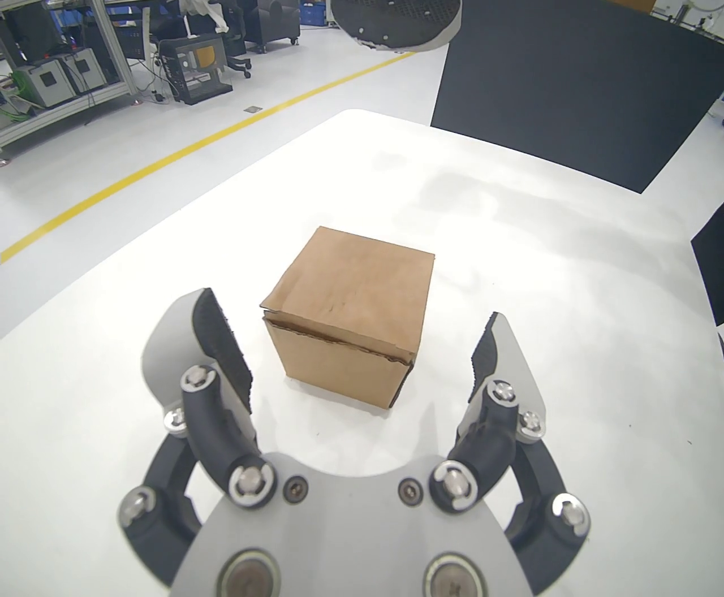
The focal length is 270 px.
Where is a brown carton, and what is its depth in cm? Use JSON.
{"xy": [345, 311], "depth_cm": 13.9}
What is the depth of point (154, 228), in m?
0.302
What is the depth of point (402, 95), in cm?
257.1
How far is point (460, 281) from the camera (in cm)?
27.1
